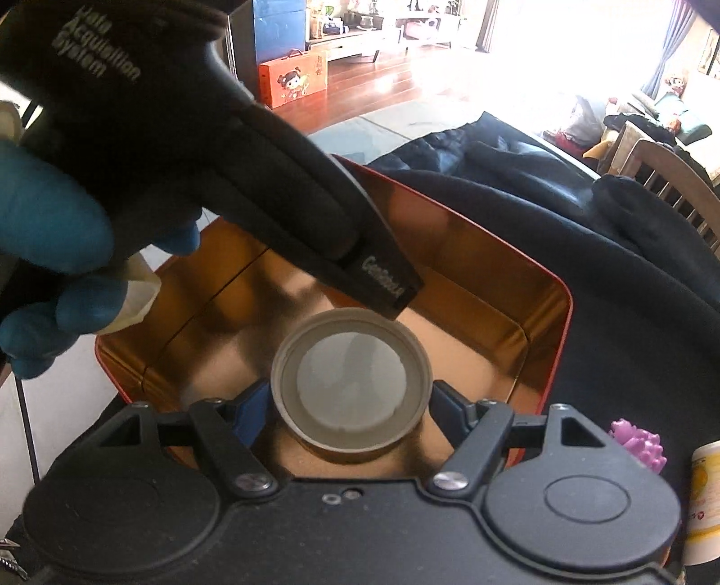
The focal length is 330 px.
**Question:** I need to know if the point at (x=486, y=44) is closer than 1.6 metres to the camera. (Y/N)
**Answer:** N

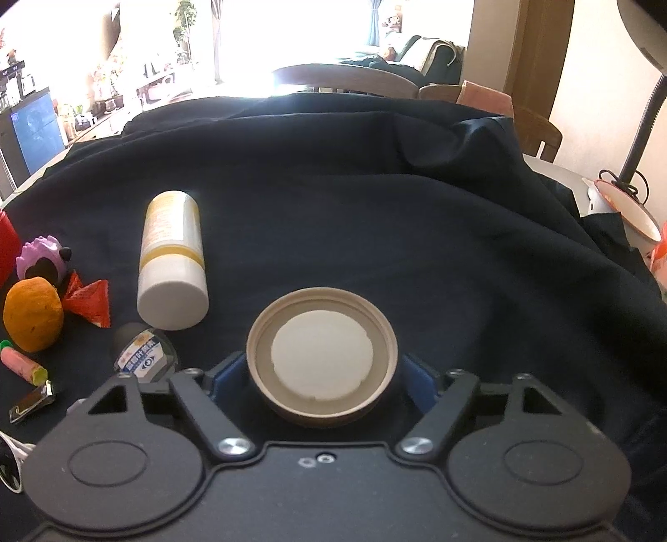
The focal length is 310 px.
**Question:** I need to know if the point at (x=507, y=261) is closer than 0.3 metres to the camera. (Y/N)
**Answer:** Y

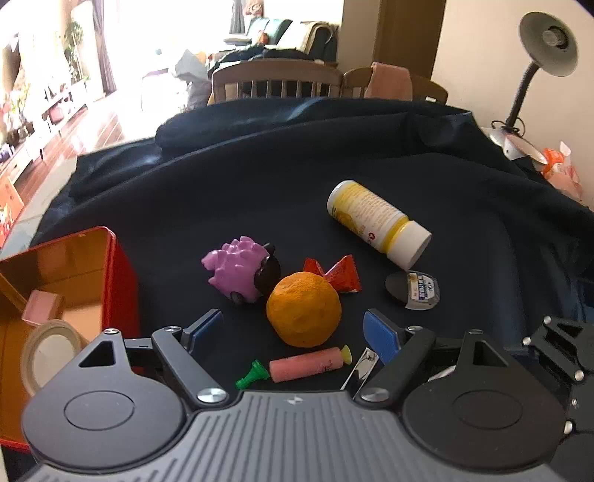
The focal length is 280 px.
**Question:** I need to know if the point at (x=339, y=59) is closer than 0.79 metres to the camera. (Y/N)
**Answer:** N

